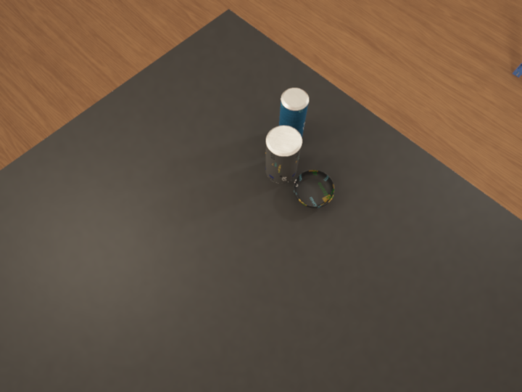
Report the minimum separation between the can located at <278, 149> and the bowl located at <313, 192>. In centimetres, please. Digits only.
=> 0.9
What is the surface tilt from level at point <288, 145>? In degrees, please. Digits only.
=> 0
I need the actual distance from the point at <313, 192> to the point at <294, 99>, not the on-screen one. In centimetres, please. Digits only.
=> 19.3
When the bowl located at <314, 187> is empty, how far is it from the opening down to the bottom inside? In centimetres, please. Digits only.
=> 2.1
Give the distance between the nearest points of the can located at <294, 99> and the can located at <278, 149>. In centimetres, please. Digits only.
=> 2.8
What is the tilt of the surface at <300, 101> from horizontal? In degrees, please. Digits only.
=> 1
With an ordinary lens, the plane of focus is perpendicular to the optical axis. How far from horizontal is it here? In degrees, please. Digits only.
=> 24
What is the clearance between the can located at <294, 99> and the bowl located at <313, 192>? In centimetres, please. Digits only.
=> 7.6
